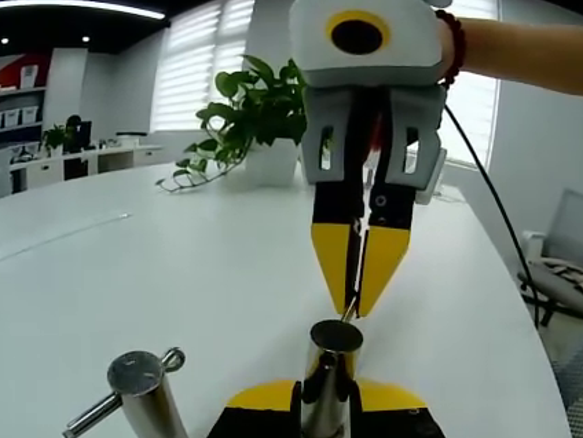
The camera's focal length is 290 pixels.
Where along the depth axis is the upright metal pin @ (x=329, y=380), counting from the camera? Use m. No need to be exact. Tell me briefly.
The upright metal pin @ (x=329, y=380) sits 0.09 m from the camera.

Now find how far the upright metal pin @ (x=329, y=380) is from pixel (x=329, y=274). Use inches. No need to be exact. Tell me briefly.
Measured point to point, pixel (x=329, y=274) and the upright metal pin @ (x=329, y=380) are 2 in apart.

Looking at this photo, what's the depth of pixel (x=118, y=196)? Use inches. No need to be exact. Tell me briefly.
In this image, the depth of pixel (x=118, y=196) is roughly 22 in.

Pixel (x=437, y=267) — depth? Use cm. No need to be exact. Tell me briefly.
Relative to the camera, pixel (x=437, y=267) sits at a depth of 33 cm.

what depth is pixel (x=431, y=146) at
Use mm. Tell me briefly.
Relative to the camera, pixel (x=431, y=146) sits at a depth of 132 mm.

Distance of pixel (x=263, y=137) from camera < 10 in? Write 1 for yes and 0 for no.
0

